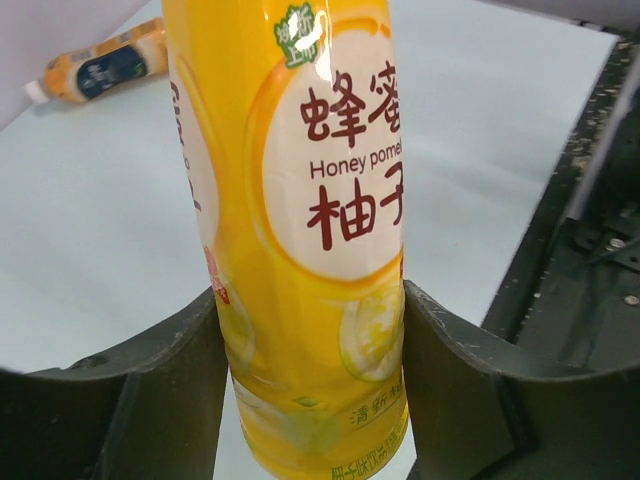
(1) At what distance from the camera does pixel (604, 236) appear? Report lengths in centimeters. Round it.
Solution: Roughly 39 centimeters.
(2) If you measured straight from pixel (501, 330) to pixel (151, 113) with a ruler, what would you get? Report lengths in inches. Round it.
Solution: Roughly 21 inches.
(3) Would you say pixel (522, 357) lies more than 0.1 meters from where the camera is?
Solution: Nope.
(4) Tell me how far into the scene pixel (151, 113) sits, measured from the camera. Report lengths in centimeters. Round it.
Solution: Roughly 55 centimeters.
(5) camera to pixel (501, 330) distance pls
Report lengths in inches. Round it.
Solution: Roughly 15 inches.
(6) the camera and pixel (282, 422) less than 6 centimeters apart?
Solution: Nope.
